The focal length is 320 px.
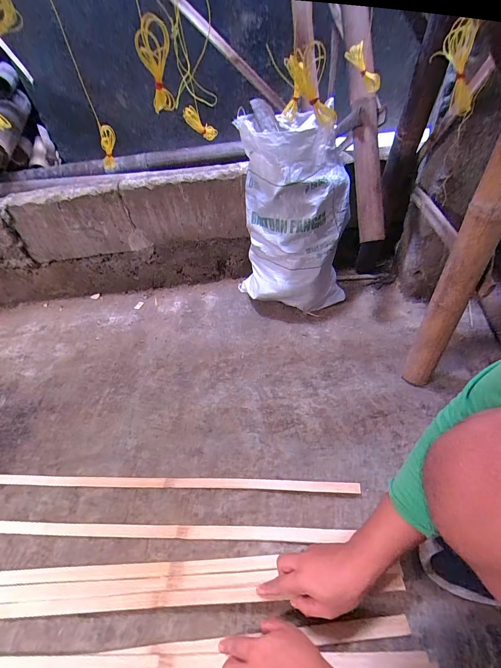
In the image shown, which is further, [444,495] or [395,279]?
[395,279]

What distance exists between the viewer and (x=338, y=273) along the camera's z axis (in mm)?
1042

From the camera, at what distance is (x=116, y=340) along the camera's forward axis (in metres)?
0.93

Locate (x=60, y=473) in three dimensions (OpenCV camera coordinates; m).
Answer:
(-0.412, 0.302, 0.685)

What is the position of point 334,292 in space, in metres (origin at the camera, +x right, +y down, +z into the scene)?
(0.256, -0.128, 0.967)

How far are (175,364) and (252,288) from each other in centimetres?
30.7

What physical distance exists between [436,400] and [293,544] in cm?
42.9

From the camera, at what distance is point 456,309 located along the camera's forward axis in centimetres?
57.8

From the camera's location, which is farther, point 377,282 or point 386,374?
point 377,282

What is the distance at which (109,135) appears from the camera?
0.57 metres

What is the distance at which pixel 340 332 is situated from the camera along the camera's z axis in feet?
2.86

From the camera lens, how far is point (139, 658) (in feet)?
1.55

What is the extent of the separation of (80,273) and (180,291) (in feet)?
1.05

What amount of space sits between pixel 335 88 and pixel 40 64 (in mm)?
887

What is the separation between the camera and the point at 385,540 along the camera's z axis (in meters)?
0.42

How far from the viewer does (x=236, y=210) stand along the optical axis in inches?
35.92

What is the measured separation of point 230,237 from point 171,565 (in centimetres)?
82.3

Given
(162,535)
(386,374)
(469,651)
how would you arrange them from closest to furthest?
1. (469,651)
2. (162,535)
3. (386,374)

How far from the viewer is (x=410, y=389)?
72.6cm

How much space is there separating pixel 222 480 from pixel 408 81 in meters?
1.00

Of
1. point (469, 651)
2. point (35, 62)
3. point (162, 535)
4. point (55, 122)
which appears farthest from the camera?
point (55, 122)

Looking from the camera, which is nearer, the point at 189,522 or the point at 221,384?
the point at 189,522

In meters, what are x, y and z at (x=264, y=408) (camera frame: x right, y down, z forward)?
(0.032, 0.173, 0.732)
